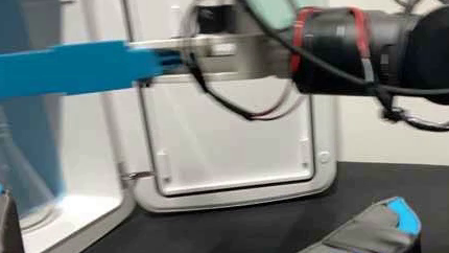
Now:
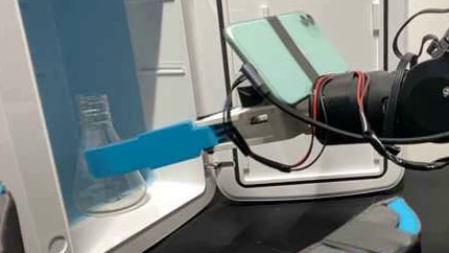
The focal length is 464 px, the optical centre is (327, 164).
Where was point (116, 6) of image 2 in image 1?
[12, 9]
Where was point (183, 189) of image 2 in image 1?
[98, 201]
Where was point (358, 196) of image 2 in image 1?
[290, 200]
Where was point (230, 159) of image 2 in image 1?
[148, 168]
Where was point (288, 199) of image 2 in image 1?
[215, 207]
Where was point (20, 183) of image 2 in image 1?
out of view
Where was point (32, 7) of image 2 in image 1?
out of view
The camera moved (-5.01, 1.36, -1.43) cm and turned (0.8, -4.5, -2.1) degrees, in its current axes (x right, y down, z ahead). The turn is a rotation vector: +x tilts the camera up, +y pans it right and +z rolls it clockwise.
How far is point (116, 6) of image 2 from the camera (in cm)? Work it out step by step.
Match in image 1: (12, 9)
Lens distortion: too large to triangulate
Estimated depth ≈ 59.4 cm
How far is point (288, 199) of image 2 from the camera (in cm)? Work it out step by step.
Match in image 1: (215, 207)
Lens distortion: small
With the camera's turn undone = (215, 207) rotated by (-0.8, 4.5, 2.1) degrees = (251, 209)
Disparity in x = 251 - 288 = -37 px
Pixels from centre = 251 - 327 = -76 px
Depth = (focal length × move right - pixels from centre × move ahead) / disparity = (464 × (-5.01) - (-76) × (-1.43)) / (-37) = (-2324.64 - 108.68) / (-37) = -2433.32 / (-37) = 65.8 cm
